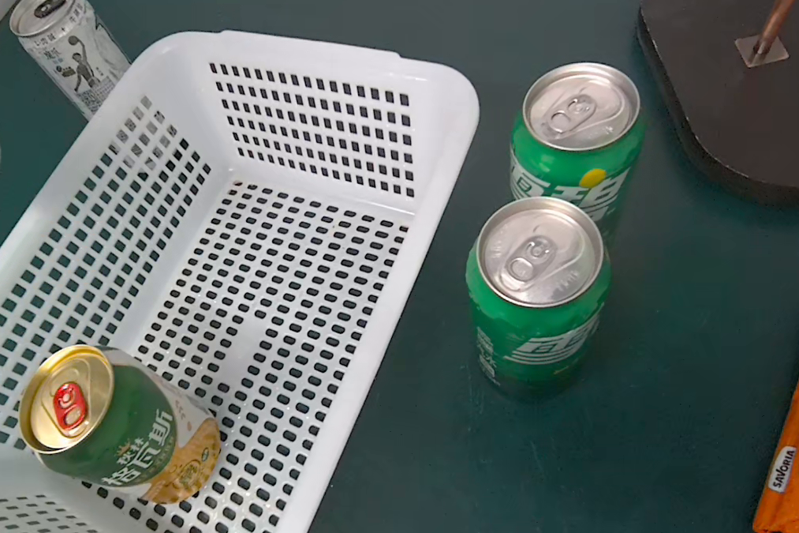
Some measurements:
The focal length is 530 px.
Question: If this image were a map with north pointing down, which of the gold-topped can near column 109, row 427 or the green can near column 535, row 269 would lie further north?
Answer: the gold-topped can

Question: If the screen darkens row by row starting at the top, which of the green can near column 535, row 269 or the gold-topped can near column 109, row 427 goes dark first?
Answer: the green can

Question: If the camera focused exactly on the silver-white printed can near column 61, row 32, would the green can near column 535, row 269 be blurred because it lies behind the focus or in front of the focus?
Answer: in front of the focus

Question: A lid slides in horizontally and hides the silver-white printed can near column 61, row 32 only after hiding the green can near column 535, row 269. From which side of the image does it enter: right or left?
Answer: right

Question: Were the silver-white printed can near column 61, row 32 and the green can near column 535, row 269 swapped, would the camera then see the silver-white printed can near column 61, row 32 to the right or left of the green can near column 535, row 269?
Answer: right

